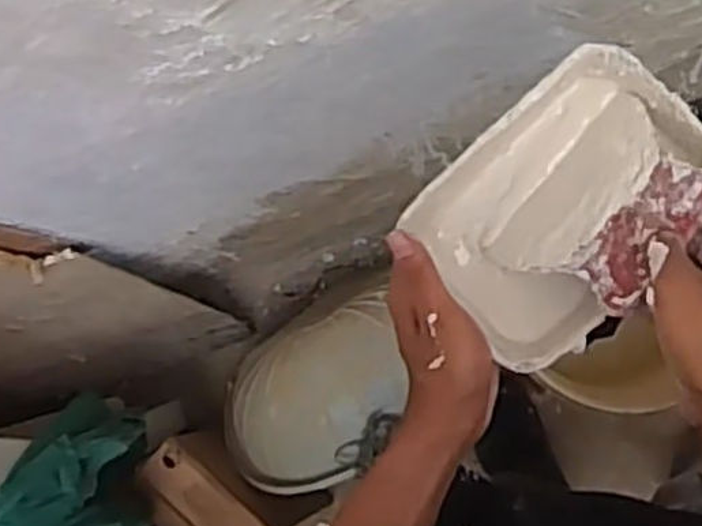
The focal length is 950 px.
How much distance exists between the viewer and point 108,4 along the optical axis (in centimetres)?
56.7

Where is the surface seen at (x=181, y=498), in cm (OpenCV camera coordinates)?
(-22.2, 31.2, 128.2)

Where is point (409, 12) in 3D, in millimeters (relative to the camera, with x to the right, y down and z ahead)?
(46, -195, 737)

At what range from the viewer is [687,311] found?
434 mm

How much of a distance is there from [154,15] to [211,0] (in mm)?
37

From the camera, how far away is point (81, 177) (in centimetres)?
83.9

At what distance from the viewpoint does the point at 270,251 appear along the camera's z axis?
156.6cm

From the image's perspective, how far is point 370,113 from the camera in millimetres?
1013

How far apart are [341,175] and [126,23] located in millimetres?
567

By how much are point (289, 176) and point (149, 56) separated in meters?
0.435

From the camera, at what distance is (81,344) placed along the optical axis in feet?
4.780

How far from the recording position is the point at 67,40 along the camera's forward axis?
1.933 ft

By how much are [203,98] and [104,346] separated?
838 mm

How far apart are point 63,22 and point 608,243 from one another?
1.117 feet

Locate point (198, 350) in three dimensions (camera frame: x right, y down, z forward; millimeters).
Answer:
(-254, 147, 1619)

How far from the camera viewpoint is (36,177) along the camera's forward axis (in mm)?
797

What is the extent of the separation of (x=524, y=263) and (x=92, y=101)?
13.69 inches

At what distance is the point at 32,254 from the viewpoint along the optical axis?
998mm
